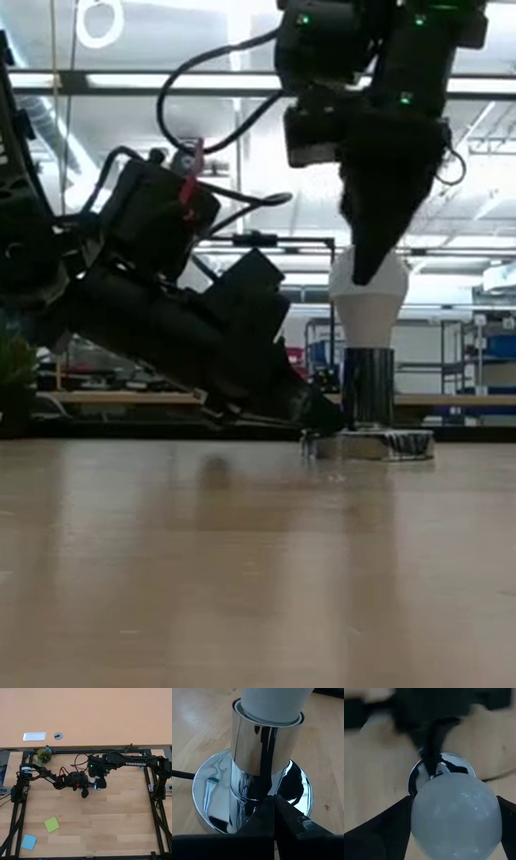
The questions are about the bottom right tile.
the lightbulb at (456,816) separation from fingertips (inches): 1.0
